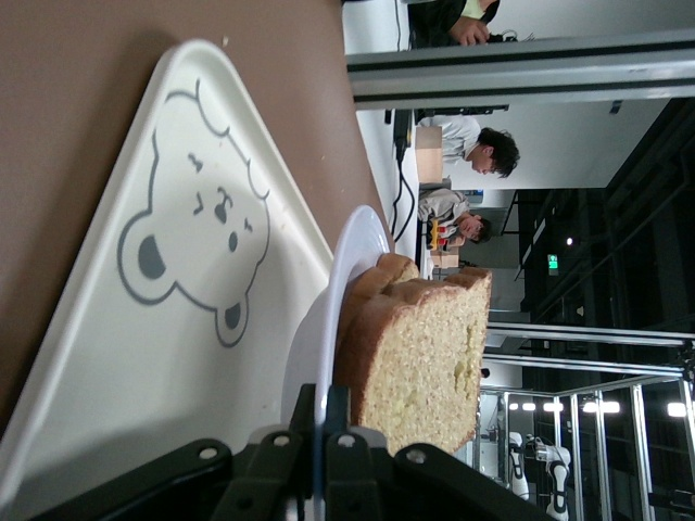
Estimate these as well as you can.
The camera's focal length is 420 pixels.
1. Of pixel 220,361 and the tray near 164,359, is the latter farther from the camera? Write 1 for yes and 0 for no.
0
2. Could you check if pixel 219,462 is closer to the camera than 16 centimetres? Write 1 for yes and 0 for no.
1
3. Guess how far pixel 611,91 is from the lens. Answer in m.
The camera is 0.360 metres from pixel 611,91.
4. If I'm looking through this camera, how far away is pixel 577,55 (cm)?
It's 35.1 centimetres away.
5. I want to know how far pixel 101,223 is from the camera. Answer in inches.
It's 5.3 inches away.
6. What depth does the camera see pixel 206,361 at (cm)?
The depth is 20.0 centimetres.
